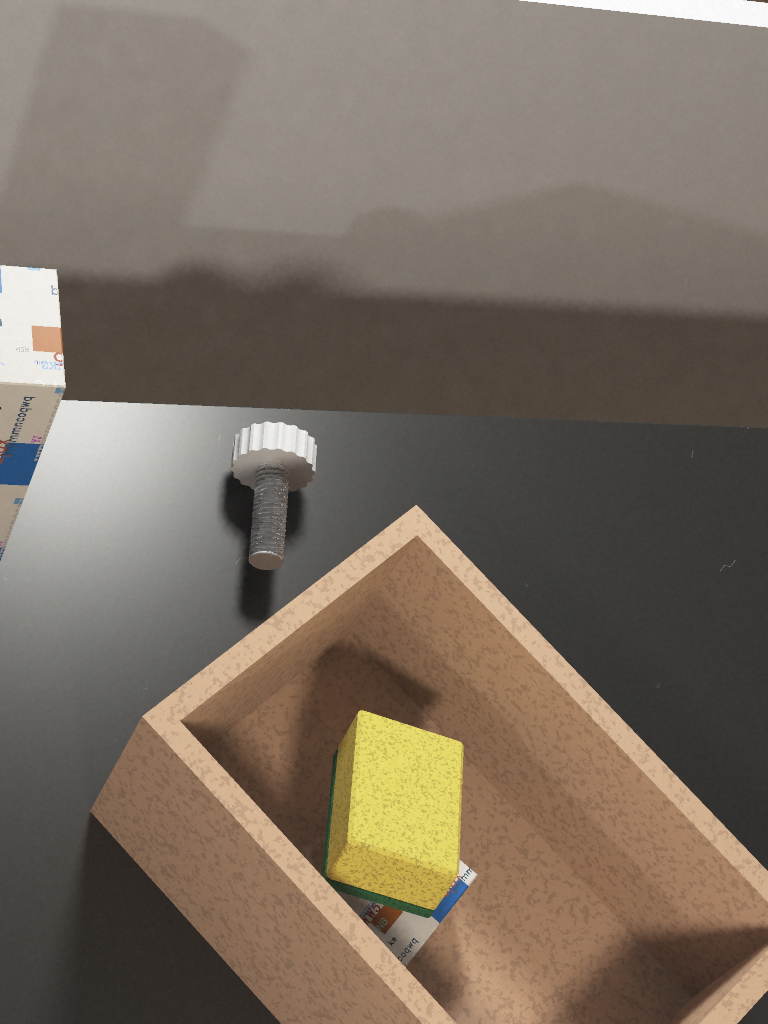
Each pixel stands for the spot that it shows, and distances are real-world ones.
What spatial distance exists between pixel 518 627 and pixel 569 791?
10.1 cm

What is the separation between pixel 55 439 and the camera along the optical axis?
128.9cm

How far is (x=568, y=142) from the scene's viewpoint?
1.477 meters

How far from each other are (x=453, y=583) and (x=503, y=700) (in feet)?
0.240

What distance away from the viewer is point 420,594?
121.5 centimetres

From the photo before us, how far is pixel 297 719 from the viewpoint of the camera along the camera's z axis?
4.089 ft

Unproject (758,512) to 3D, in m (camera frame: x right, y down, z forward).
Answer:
(0.234, 0.000, 1.425)

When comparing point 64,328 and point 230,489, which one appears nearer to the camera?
point 230,489

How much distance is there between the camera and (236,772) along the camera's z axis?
1219 mm

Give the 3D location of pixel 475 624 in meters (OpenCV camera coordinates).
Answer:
(0.048, 0.059, 1.194)

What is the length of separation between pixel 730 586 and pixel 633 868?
0.791ft

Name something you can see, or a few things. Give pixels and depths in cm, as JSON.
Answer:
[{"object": "bolt", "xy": [271, 480], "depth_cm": 128.3}]

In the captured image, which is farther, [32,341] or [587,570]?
[587,570]

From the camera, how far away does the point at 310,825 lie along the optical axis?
1218 millimetres

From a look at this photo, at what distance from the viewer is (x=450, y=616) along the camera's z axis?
120.6 centimetres

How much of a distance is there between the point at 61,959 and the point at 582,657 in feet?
1.190

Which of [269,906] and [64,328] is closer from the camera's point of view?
[269,906]

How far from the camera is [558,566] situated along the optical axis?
135.6cm
